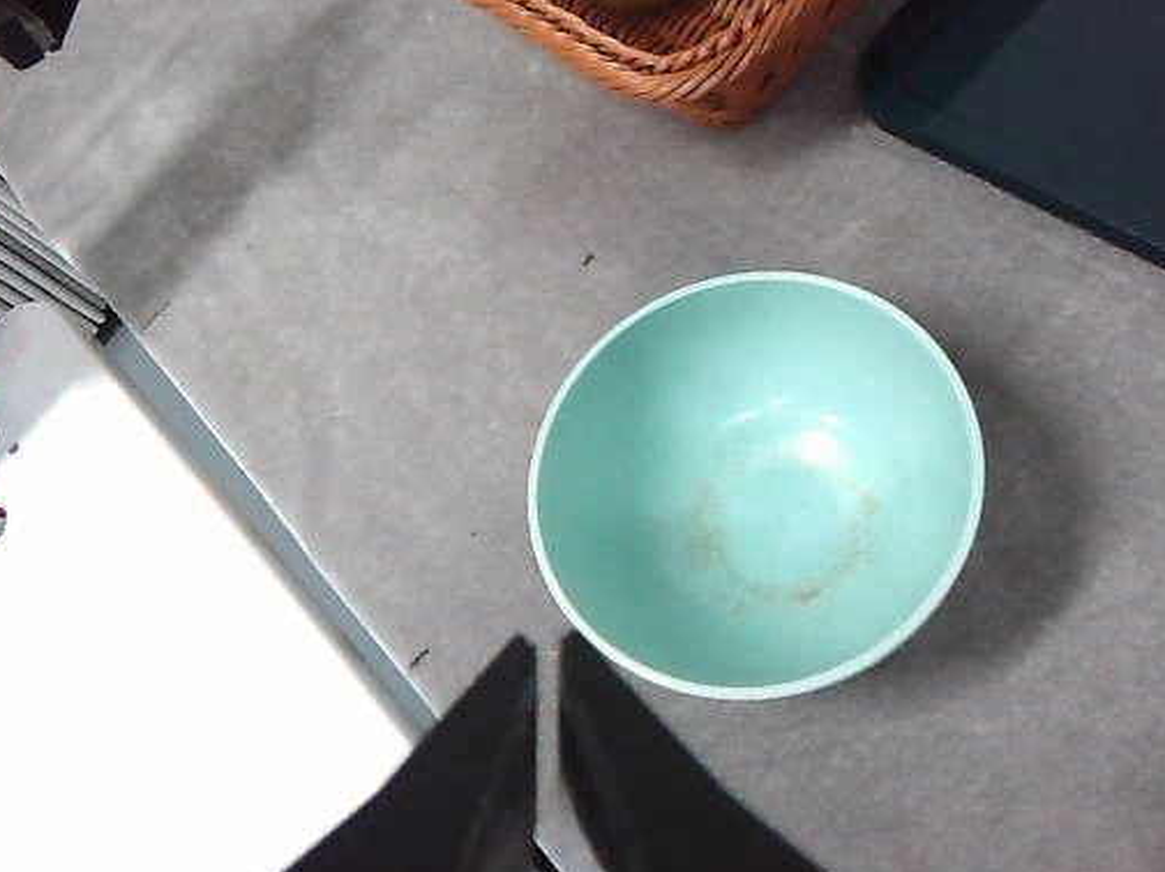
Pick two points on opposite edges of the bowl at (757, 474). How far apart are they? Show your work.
True size: about 12.1 cm
Edge pixels: (529, 485), (981, 485)
Size in pixels = 981 - 529 = 452 px
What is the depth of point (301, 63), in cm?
50.9
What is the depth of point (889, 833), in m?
0.276
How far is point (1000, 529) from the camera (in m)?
0.297
